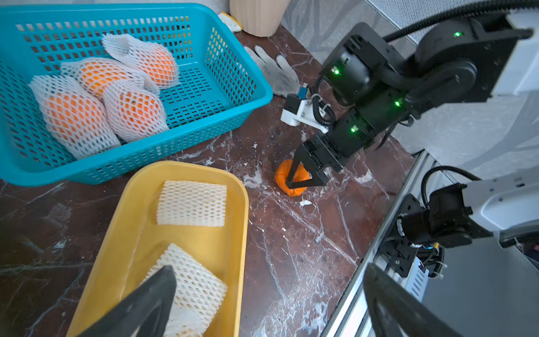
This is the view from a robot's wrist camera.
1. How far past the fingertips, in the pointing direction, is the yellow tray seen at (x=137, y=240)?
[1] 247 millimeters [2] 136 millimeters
2
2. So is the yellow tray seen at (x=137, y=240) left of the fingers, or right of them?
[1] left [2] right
1
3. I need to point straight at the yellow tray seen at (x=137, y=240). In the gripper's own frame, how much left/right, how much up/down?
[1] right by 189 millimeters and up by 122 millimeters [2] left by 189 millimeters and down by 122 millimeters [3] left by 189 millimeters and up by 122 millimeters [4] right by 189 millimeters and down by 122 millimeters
2
